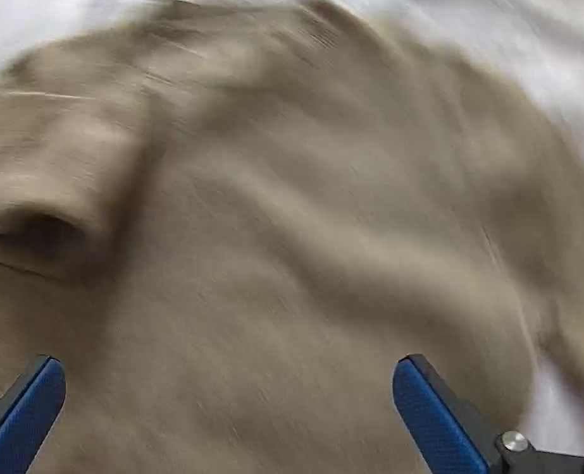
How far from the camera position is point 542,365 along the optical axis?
0.171 m

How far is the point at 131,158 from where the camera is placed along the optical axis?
0.200 m

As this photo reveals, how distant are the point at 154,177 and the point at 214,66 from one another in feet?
0.263

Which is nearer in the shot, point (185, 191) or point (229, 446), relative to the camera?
point (229, 446)

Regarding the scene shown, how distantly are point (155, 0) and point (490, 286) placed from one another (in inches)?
11.33

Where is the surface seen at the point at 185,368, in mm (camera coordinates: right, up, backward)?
(-48, -62, -169)

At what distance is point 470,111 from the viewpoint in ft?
0.673

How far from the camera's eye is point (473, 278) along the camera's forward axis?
0.580 feet

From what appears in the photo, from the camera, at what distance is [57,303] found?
0.177m

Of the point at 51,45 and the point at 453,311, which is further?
the point at 51,45

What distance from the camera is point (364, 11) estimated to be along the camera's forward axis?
0.227 m

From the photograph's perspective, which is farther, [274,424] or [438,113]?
[438,113]

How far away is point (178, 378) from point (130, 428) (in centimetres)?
3.6

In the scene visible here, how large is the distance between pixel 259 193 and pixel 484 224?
0.121 meters

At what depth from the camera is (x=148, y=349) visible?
171 millimetres

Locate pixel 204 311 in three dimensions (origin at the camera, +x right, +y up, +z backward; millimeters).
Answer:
(-41, -35, -178)

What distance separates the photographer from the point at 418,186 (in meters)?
0.193

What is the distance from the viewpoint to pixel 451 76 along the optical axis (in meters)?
0.213

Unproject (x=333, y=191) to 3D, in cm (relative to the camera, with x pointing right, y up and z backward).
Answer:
(2.1, 2.3, -19.4)

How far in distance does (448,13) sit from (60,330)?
325 mm

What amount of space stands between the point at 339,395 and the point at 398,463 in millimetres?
45
